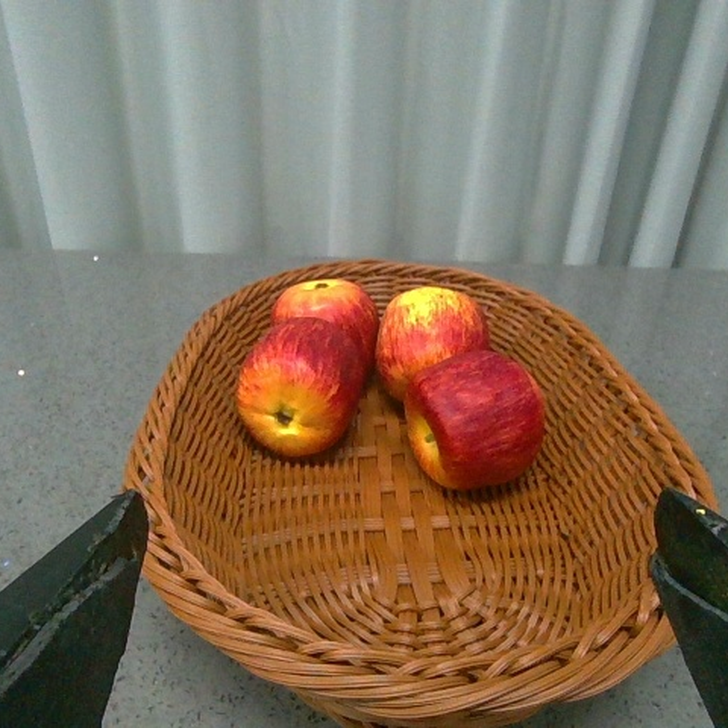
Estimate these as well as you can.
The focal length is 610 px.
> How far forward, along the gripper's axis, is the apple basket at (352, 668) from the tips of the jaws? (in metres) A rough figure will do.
0.03
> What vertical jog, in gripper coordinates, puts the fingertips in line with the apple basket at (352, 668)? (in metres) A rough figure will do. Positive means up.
-0.09
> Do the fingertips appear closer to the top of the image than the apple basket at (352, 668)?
yes
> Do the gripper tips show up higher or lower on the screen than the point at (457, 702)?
higher
